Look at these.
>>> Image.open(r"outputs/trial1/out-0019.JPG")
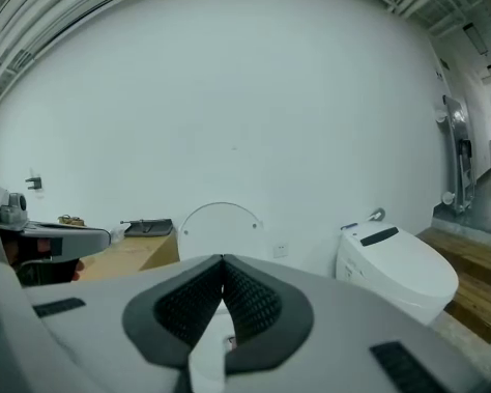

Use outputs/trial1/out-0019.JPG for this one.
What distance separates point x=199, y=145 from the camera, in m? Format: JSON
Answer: {"estimate_m": 0.753}
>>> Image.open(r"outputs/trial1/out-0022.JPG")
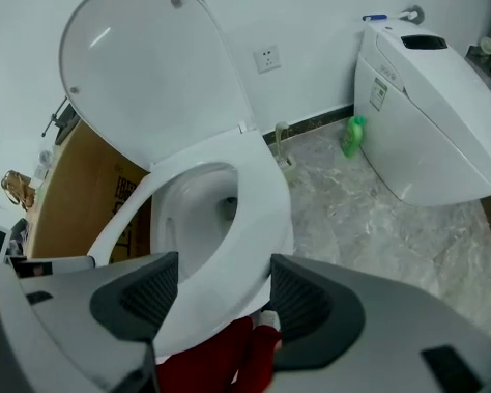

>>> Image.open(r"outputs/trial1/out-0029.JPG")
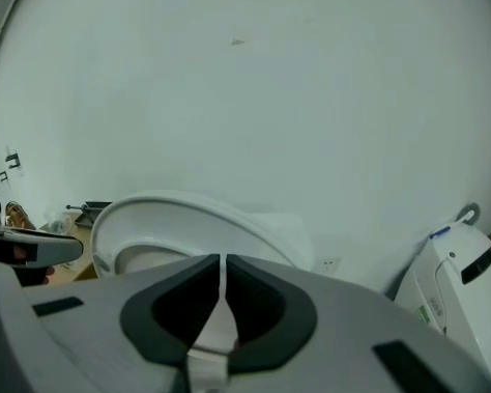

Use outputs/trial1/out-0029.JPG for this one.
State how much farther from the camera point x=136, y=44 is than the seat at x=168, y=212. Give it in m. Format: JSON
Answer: {"estimate_m": 0.059}
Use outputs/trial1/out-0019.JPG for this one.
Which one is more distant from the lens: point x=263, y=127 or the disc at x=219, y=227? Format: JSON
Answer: {"estimate": "point x=263, y=127"}
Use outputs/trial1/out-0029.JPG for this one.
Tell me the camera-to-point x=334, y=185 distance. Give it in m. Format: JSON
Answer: {"estimate_m": 0.345}
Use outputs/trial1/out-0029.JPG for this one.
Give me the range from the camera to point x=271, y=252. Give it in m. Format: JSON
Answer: {"estimate_m": 0.152}
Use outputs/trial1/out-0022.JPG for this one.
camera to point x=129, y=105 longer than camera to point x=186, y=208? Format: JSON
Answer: {"estimate": false}
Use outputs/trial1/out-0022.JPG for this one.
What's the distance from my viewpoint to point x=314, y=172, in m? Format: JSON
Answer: {"estimate_m": 0.710}
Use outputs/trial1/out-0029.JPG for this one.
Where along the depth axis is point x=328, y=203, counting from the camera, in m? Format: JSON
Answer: {"estimate_m": 0.367}
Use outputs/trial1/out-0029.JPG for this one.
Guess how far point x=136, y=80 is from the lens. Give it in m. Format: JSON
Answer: {"estimate_m": 0.251}
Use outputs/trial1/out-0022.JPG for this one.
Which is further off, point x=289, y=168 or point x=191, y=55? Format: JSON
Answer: {"estimate": "point x=289, y=168"}
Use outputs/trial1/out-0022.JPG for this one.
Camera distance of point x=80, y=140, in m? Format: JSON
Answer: {"estimate_m": 0.277}
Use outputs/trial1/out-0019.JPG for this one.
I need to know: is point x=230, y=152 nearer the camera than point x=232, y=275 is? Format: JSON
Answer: {"estimate": false}
